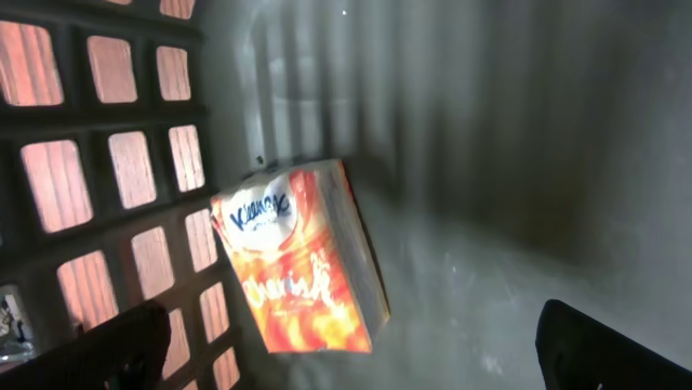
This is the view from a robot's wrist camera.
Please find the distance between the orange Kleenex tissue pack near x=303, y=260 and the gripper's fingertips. approx 38 mm
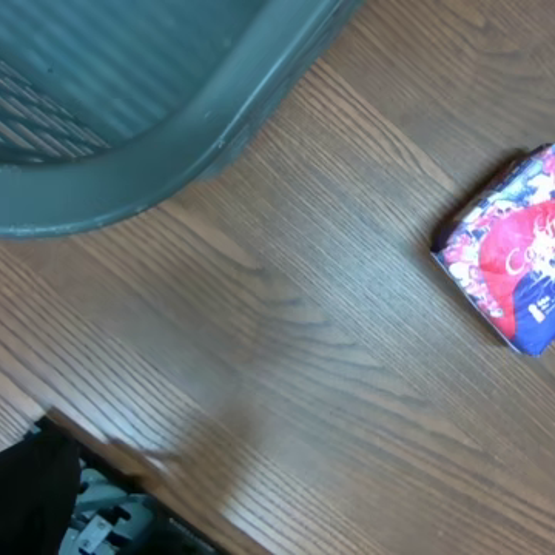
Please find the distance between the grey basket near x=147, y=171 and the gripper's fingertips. approx 130 mm
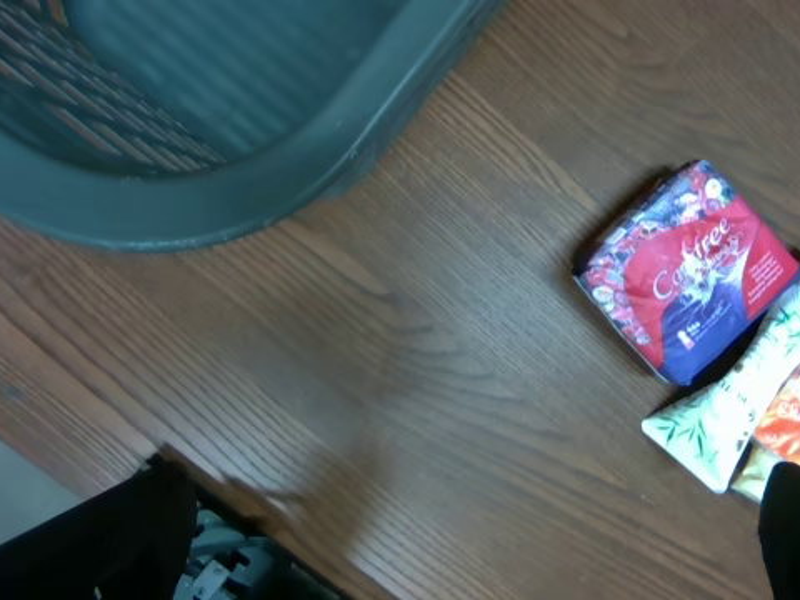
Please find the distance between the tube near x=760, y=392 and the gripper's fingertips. approx 382 mm
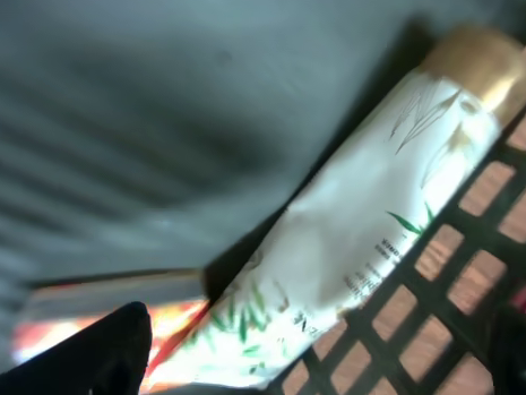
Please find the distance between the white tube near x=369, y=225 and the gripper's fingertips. approx 71 mm
